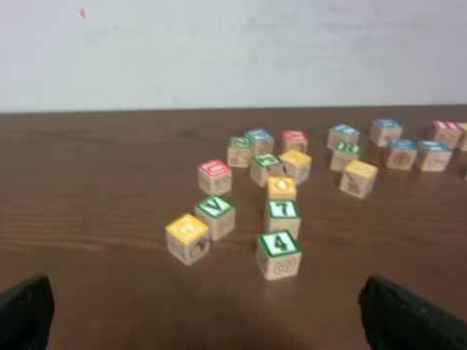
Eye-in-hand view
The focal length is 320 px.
Input: how far ahead of the gripper tips is the wooden block at (187, 230) along its axis
Output: 7 inches
Input: The wooden block at (187, 230): left or right of the hand?
Output: left
